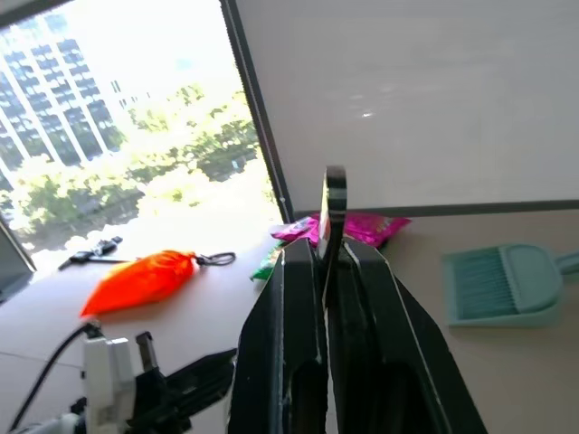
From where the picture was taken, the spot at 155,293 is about 57.6 centimeters away.
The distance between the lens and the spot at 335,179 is 7.0 centimeters.
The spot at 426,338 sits 6.2 centimeters from the camera.
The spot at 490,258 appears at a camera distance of 44.7 centimeters.
